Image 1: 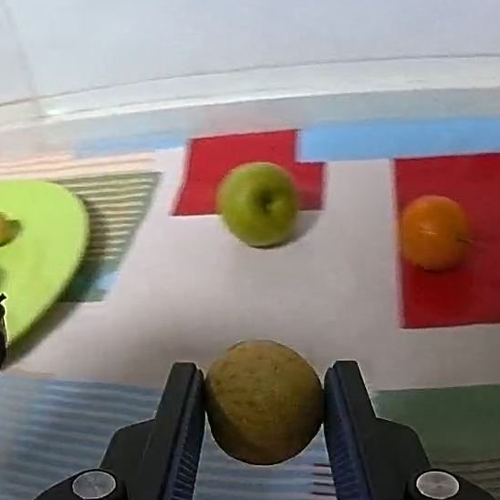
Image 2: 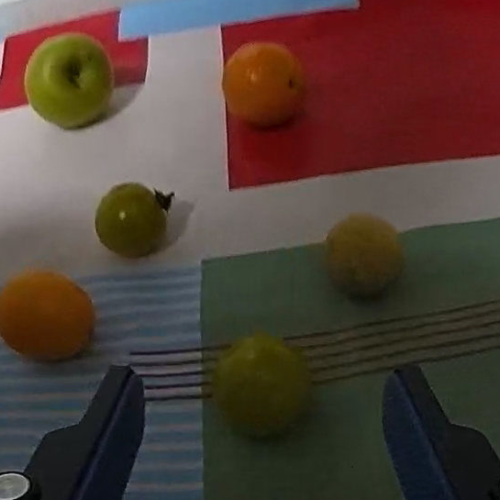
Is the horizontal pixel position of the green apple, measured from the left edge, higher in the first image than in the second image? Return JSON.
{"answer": "yes"}
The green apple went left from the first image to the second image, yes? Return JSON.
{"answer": "yes"}
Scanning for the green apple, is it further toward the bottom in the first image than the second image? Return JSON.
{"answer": "yes"}
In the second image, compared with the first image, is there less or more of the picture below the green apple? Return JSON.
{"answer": "more"}
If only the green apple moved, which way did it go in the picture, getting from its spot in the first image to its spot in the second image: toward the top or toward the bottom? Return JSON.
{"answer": "toward the top"}
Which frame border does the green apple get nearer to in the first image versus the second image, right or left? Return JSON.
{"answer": "right"}
